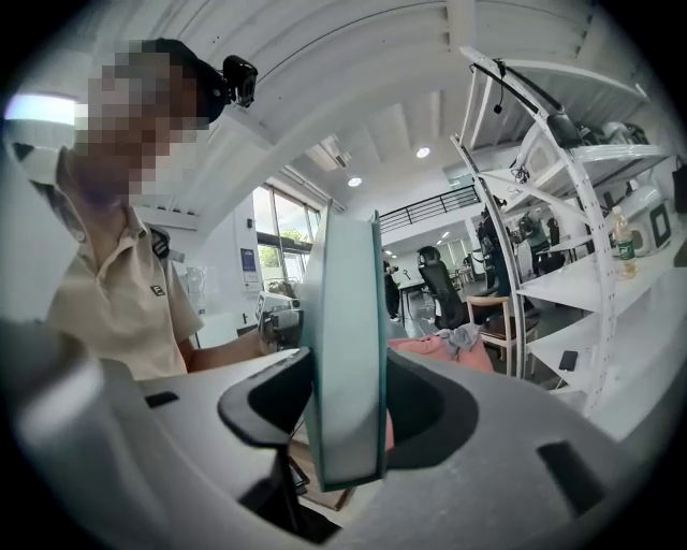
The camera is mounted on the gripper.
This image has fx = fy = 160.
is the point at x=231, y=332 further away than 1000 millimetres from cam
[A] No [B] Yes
B
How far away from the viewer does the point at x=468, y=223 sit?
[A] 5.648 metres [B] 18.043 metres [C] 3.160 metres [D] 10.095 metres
A
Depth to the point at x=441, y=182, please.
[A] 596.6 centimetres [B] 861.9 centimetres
A
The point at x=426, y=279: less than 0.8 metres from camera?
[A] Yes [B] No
B
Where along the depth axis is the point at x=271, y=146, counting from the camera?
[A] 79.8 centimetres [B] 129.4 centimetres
B
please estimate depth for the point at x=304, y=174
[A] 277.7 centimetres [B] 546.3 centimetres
B
